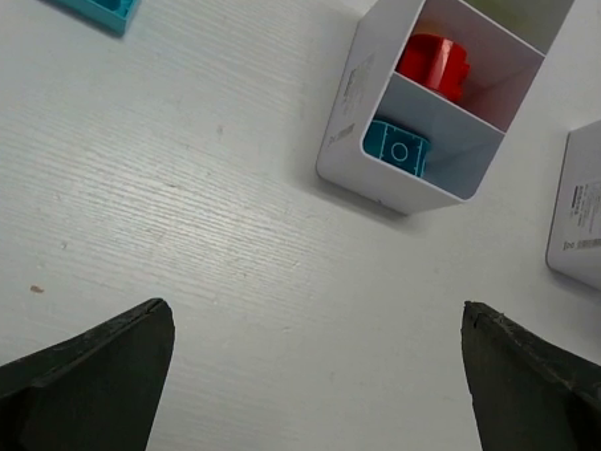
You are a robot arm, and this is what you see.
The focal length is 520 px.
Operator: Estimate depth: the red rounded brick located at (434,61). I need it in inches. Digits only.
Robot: 13
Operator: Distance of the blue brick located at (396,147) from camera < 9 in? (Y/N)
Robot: N
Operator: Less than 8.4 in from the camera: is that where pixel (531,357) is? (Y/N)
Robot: Y
